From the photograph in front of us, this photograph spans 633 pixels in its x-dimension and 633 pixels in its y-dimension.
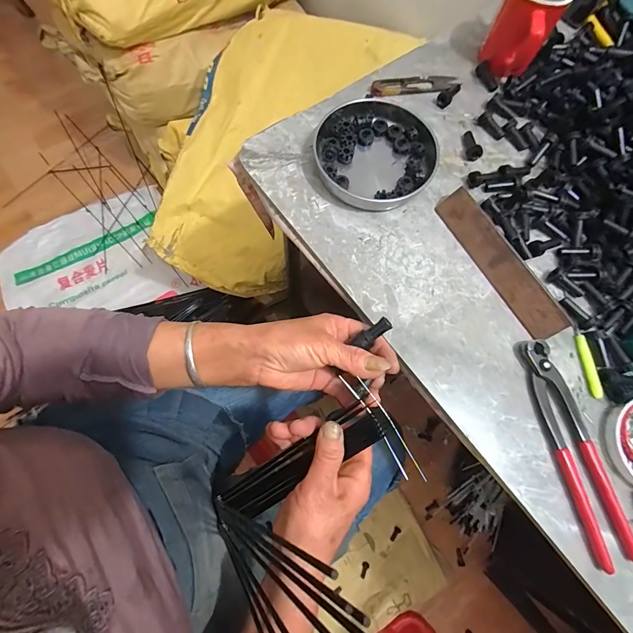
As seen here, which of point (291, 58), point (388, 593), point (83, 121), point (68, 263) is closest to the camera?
point (291, 58)

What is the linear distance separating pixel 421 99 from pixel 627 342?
0.377 m

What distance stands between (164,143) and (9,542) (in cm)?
107.6

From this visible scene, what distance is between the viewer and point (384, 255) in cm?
38.2

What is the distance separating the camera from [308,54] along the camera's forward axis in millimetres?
826

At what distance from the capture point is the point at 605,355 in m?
0.350

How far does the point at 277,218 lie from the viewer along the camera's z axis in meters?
0.407

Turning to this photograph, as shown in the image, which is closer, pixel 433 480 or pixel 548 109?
pixel 548 109

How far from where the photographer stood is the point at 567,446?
32.6 centimetres

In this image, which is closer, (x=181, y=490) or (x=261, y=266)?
(x=181, y=490)

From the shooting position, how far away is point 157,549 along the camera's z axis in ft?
0.905

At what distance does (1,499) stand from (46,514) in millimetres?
31

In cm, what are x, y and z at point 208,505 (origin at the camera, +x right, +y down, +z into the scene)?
(-12.1, 21.4, 38.8)

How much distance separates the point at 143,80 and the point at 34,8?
152.0 centimetres

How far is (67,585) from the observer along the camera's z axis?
199mm

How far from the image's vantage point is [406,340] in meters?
0.353

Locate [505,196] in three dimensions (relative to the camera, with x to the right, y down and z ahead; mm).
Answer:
(220, -139, 401)

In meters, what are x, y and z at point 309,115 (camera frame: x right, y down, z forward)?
(-0.009, -0.257, 0.439)

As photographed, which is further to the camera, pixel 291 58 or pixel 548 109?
pixel 291 58

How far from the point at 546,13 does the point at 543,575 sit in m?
1.161

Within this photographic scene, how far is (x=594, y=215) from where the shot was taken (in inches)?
15.57

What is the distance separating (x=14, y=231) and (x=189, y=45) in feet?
3.475

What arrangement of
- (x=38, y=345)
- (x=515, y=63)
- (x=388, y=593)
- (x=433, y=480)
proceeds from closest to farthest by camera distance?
(x=38, y=345) → (x=515, y=63) → (x=388, y=593) → (x=433, y=480)
